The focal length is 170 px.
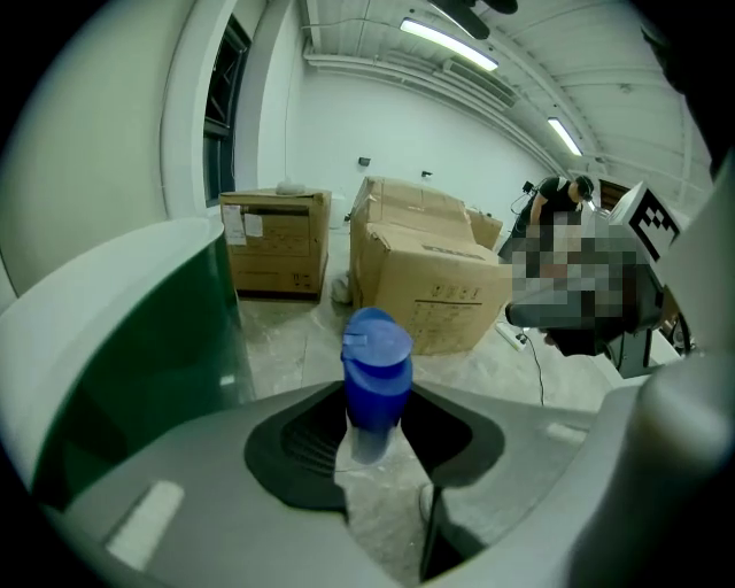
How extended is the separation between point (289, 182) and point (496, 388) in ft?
4.110

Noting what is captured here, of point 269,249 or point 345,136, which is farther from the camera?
point 345,136

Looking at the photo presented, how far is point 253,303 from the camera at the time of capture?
793 mm

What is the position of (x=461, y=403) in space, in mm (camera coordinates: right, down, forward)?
(38, 45, 60)

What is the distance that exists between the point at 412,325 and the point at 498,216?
4.017m

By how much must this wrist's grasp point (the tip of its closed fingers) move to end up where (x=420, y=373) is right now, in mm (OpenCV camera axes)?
(194, 255, 519)

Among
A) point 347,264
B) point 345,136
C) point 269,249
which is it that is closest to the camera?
point 269,249

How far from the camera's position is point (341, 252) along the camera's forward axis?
5.144 feet

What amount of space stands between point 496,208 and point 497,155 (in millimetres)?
1067

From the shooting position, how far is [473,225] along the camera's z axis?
250.9 centimetres

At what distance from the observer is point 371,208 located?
665 mm

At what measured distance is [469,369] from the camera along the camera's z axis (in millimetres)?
672

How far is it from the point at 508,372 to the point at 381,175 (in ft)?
9.444

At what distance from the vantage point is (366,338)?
0.078 m

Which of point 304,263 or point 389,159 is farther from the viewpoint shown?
point 389,159

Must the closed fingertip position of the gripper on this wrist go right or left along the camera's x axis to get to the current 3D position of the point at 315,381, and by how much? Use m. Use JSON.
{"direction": "left", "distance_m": 0.191}

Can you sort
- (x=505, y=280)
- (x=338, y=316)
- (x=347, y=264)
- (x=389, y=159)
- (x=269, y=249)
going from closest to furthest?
(x=505, y=280) < (x=269, y=249) < (x=338, y=316) < (x=347, y=264) < (x=389, y=159)

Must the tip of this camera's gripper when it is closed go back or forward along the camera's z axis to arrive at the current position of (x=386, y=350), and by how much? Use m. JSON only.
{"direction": "back", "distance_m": 0.036}

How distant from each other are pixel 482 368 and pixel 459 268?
0.534 m

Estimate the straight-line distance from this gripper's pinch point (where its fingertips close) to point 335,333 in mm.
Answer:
657

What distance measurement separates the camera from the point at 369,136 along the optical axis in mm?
2019

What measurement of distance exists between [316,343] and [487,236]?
123.53 inches

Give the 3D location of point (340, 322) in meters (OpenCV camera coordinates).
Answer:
(-0.135, 0.127, 0.801)

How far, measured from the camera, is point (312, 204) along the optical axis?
1.986 feet

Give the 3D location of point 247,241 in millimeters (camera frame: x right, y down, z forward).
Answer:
(-525, -231, 640)

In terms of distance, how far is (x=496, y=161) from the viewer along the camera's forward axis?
2345 millimetres

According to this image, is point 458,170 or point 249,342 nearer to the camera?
point 249,342
